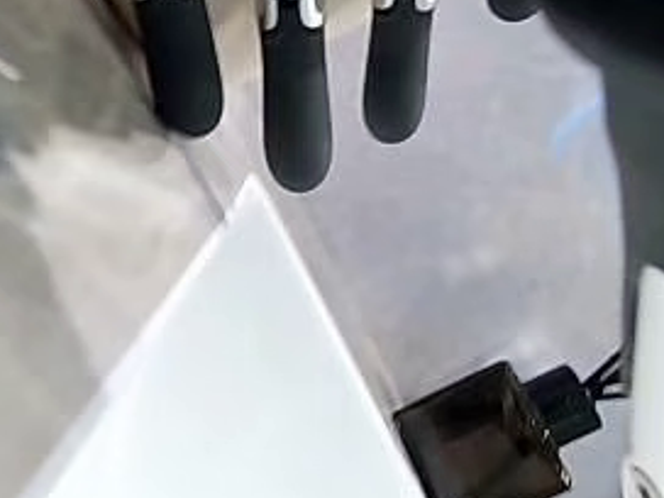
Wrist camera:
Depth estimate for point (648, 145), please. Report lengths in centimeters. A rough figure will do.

6 cm

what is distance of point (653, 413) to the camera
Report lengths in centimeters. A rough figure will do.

8 cm

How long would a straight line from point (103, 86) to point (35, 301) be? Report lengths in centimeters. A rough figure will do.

5 cm

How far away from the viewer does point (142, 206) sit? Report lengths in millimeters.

158 mm

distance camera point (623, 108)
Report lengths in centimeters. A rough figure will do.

6 cm

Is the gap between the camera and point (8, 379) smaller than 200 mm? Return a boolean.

true

